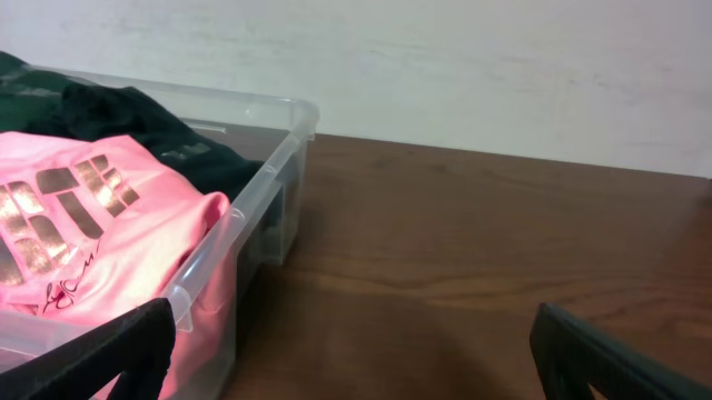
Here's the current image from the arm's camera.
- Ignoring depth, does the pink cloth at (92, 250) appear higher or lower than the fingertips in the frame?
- The pink cloth at (92, 250) is higher in the frame.
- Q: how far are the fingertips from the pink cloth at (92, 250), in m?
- 0.168 m.
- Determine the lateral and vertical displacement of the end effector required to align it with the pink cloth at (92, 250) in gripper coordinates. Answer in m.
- It's 0.139 m left and 0.033 m down in the gripper's frame.
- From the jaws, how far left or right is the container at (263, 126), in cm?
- 8.9 cm left, more or less.
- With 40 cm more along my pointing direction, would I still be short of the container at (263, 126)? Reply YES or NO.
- NO.
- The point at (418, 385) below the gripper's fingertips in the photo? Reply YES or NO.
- YES.
